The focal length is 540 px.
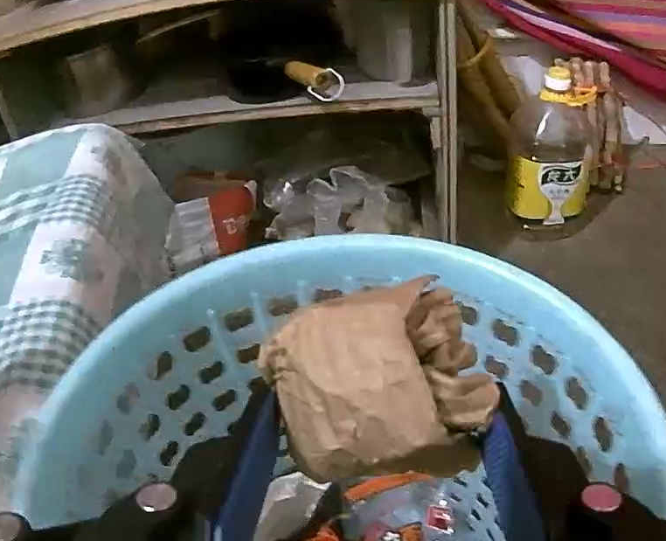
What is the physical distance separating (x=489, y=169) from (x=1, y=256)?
988 mm

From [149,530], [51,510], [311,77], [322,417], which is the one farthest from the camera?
[311,77]

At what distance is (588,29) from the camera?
95.9 cm

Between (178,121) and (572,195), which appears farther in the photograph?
(572,195)

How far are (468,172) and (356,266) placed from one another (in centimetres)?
95.9

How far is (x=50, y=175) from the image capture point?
1.335 feet

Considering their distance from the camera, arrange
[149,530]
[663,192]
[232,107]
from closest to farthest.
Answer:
[149,530], [232,107], [663,192]

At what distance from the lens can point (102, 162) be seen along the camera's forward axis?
0.428 metres

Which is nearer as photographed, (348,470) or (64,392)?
(348,470)

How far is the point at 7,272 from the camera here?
0.311m

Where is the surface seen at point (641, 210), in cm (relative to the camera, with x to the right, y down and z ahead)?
(68.6, -13.3, 105.7)

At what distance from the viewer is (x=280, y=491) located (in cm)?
33.5

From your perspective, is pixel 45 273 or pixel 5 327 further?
pixel 45 273

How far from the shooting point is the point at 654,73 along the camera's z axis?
998mm

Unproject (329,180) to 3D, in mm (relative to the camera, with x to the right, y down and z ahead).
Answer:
(-6, -158, 938)

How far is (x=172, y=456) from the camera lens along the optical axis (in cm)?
26.5

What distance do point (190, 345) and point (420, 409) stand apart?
0.179m

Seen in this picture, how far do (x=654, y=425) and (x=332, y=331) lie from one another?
5.39 inches

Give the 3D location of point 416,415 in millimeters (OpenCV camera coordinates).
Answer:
(16, 28, 101)

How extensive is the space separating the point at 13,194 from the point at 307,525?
0.347 meters

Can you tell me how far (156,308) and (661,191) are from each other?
1.231 m

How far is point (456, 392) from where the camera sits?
109 millimetres

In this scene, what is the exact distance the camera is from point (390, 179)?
97.6 cm
